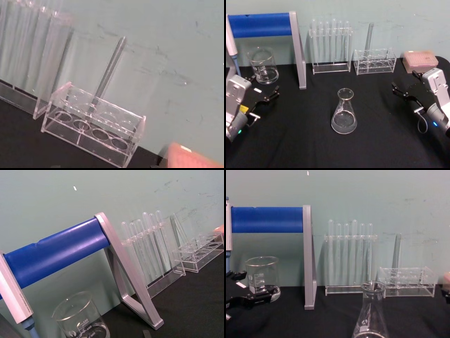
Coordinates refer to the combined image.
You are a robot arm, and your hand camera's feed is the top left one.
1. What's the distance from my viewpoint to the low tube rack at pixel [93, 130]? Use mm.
About 410 millimeters
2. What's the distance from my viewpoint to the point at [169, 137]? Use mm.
About 417 millimeters
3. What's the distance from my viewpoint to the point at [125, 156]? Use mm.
About 374 millimeters
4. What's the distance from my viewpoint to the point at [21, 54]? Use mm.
About 434 millimeters
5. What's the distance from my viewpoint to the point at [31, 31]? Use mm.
About 414 millimeters
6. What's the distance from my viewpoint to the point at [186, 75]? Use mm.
About 379 millimeters
